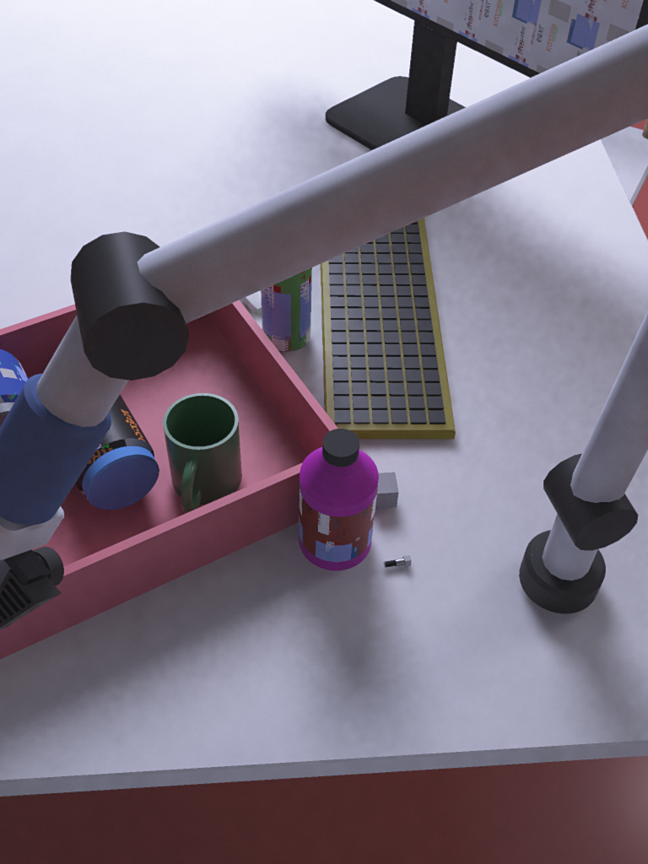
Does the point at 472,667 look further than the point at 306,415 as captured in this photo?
No

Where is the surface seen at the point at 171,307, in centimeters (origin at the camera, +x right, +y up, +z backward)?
(-7.7, 6.3, -47.9)

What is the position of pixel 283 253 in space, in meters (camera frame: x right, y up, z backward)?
(-0.020, 0.090, -0.476)

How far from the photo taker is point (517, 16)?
109.9 centimetres

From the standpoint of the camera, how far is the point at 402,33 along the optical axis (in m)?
1.50

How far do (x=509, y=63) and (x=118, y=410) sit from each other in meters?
0.65

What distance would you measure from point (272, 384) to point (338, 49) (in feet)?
2.46

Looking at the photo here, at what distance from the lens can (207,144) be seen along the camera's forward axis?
1.29 meters

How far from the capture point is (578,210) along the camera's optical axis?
1212 millimetres

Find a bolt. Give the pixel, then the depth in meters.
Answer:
[399, 562], 0.852 meters

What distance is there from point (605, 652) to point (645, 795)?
83.8 cm

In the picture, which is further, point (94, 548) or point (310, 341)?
point (310, 341)

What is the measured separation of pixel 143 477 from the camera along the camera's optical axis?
867 mm

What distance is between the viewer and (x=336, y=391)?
3.191 ft

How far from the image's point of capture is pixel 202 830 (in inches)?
57.02

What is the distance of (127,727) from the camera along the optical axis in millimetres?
754

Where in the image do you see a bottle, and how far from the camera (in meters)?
(337, 502), 0.778 meters

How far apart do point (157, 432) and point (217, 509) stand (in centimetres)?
17.8
